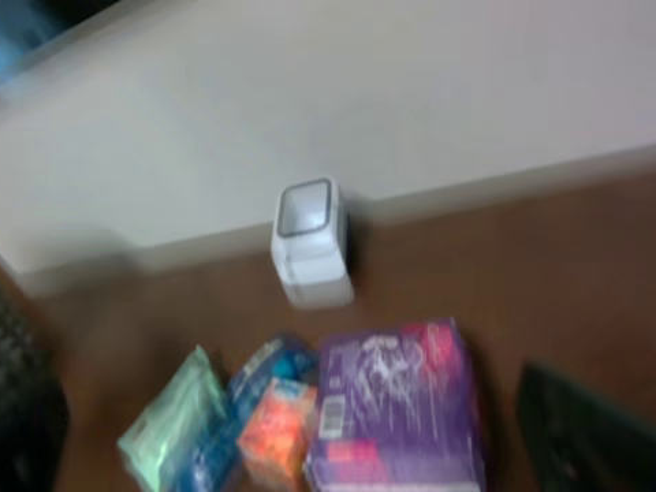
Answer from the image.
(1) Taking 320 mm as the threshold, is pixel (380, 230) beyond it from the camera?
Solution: yes
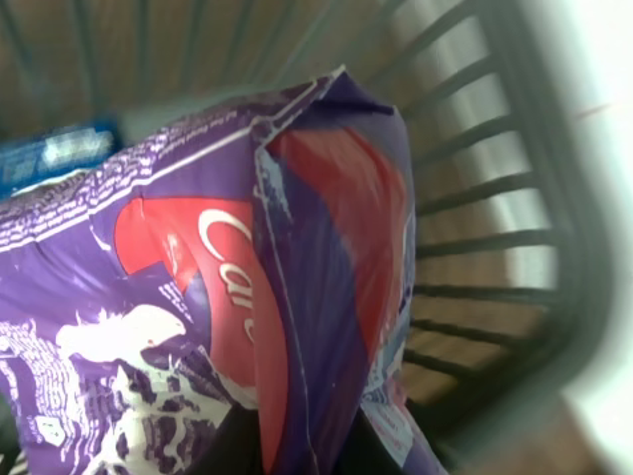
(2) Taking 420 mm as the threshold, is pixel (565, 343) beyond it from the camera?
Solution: no
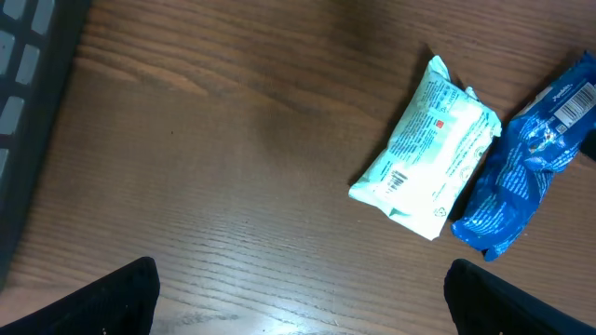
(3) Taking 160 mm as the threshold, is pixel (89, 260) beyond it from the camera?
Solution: yes
